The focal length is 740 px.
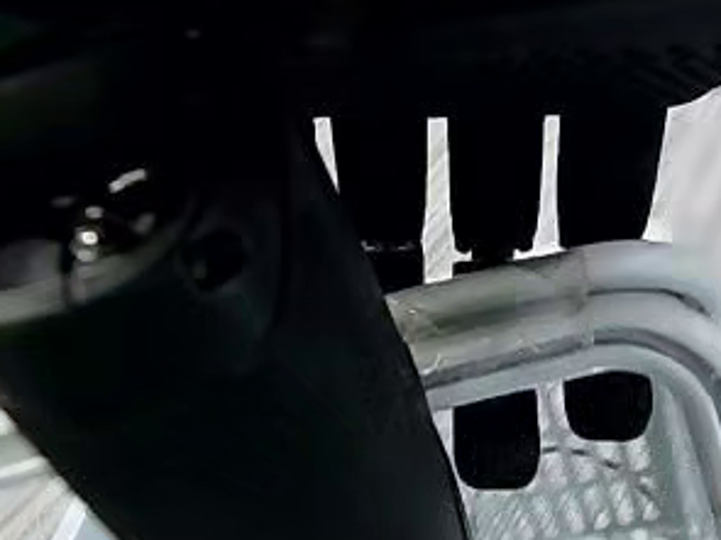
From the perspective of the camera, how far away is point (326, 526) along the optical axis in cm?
7.4

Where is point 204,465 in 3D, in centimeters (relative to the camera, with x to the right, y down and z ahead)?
(-1.4, 1.7, 6.5)

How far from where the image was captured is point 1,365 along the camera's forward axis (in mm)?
57

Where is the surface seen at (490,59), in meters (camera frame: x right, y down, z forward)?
(0.011, -0.018, 0.064)

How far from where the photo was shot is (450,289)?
0.103m

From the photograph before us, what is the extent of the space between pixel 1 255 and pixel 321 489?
3.4 centimetres

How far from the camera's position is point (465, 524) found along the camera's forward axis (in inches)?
3.58

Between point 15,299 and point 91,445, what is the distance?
0.045 feet

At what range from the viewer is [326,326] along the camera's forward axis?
6.6 centimetres

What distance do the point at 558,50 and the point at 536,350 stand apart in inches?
1.97

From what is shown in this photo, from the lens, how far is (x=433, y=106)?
7.9 cm

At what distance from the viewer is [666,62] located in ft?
0.226

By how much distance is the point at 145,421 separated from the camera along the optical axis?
0.199 feet

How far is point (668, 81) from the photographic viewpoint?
76 mm

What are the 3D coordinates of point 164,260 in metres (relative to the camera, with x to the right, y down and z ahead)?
(-0.014, -0.001, 0.055)
